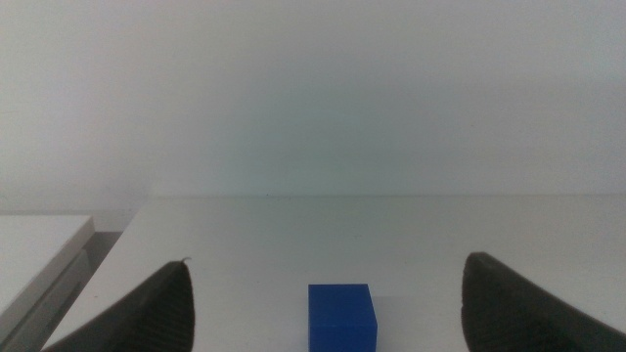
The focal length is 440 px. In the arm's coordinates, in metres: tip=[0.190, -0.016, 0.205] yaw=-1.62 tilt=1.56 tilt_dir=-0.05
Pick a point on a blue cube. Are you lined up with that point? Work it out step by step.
Blue cube: pixel (341, 316)
Where the gripper would land, going straight down: below the image
Offset right in the image ≈ 0.023 m
Offset up in the image ≈ 0.168 m
Image right, in the arm's axes = (cos(yaw), sin(yaw)) = (cos(-1.62), sin(-1.62)) = (-0.049, -0.999)
Image up, in the arm's axes = (-sin(yaw), cos(yaw)) = (0.999, -0.049)
Move = offset right × image right + offset up × image up = 0.023 × (-0.049, -0.999) + 0.168 × (0.999, -0.049) = (0.167, -0.031) m
Target = tip + move = (0.190, -0.016) + (0.167, -0.031) = (0.357, -0.047) m
Length of the move = √(0.167² + (-0.031)²) = 0.170 m
Lined up (within 0.02 m)? 0.170 ≥ 0.02, so no
